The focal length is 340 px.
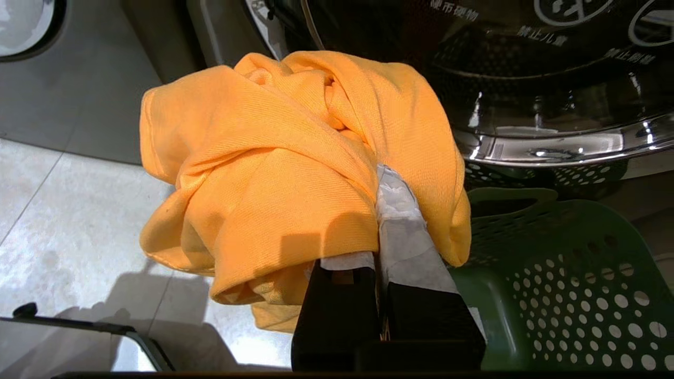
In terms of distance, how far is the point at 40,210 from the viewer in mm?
687

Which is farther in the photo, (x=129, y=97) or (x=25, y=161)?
(x=25, y=161)

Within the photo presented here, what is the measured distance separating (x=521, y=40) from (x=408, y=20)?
95mm

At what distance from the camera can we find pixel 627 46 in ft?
0.901

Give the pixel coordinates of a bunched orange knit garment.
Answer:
(295,173)

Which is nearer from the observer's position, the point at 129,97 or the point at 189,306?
the point at 129,97

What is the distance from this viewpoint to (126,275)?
64.8 cm

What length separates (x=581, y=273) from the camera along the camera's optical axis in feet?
1.748

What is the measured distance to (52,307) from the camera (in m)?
0.613

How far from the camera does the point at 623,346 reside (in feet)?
1.554

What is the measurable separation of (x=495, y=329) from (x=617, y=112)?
0.489 m

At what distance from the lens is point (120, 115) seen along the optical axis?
1.866 feet

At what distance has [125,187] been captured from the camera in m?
0.726

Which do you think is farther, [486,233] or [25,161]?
[25,161]

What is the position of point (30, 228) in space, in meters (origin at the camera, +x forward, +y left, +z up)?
(0.671, 0.600, -0.081)

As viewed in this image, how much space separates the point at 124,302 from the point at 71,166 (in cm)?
33.1

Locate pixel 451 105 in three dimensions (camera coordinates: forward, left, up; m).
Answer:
(0.371, -0.123, 0.089)

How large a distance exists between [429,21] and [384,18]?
0.126 feet

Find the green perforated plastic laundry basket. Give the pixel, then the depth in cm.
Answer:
[553,283], 58.9 cm
